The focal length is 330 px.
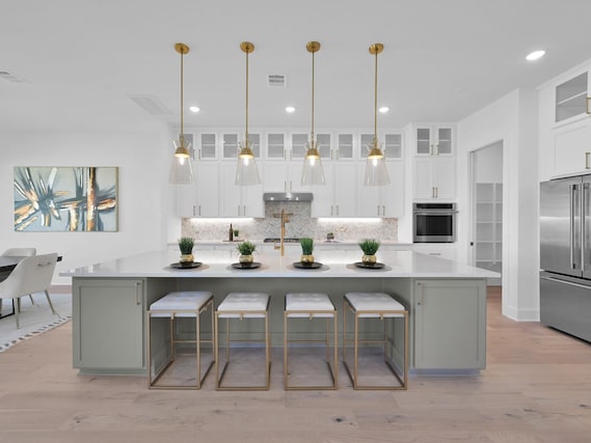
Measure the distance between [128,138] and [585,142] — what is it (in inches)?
254

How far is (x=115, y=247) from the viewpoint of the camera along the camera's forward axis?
578 centimetres

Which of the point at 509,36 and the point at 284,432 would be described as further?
the point at 509,36

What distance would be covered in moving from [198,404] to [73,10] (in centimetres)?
302

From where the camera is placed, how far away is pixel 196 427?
196 cm

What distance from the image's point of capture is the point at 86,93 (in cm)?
395

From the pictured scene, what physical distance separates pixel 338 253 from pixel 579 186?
2.50 meters

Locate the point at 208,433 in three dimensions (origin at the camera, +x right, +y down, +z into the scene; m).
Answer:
(-0.52, 1.26, 1.91)

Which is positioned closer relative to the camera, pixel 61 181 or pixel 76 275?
pixel 76 275

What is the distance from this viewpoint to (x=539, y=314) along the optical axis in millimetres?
4032

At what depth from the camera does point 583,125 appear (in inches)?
137

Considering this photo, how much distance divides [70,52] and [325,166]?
146 inches

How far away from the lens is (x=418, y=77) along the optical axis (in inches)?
143

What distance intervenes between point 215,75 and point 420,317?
3.09 meters

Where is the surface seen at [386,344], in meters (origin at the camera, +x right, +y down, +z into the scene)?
(0.81, 1.10, 2.94)

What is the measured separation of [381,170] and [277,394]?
75.8 inches

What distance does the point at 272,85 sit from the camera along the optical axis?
12.3 feet

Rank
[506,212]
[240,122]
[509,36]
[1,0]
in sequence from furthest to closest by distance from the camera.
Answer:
[240,122] > [506,212] > [509,36] > [1,0]

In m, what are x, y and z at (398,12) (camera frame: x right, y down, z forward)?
(0.78, -1.59, 2.50)

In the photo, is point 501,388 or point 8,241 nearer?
point 501,388

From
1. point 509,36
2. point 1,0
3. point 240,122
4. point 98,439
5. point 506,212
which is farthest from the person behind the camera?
point 240,122

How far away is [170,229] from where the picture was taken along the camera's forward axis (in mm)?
5316

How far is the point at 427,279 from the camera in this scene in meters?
2.52
